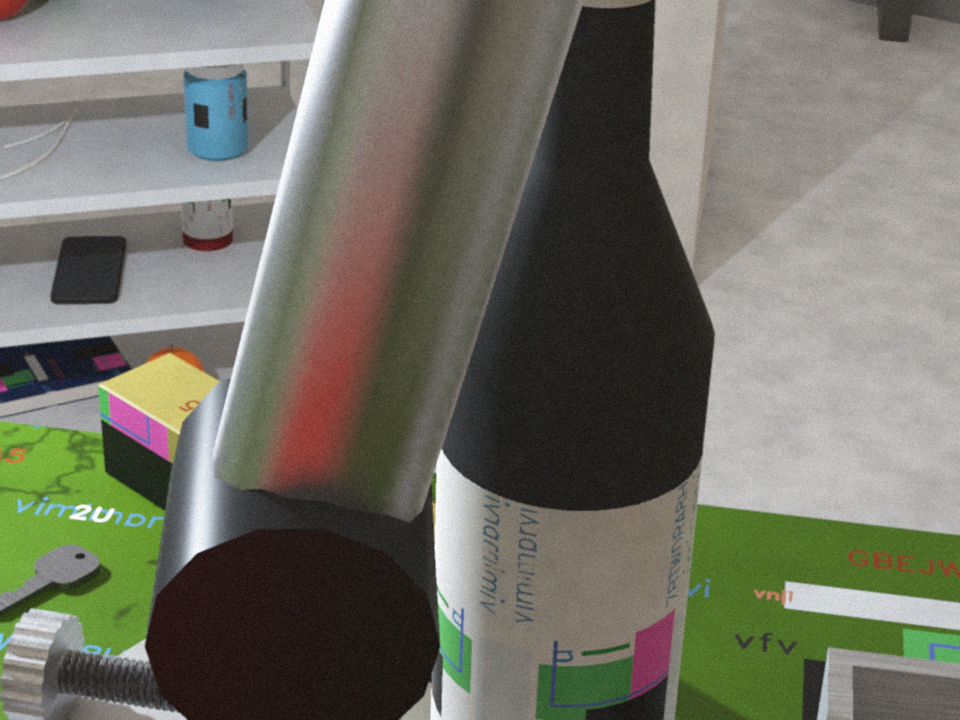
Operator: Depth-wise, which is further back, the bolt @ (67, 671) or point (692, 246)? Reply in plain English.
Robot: Point (692, 246) lies farther out.
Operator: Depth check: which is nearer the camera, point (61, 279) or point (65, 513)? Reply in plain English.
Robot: Should be point (65, 513).
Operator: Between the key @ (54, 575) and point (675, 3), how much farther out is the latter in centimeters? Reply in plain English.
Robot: Depth difference is 147.2cm.
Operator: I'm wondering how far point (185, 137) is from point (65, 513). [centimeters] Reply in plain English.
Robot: Estimated: 128.0cm.
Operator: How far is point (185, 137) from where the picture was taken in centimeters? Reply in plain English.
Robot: 201.4cm or so.
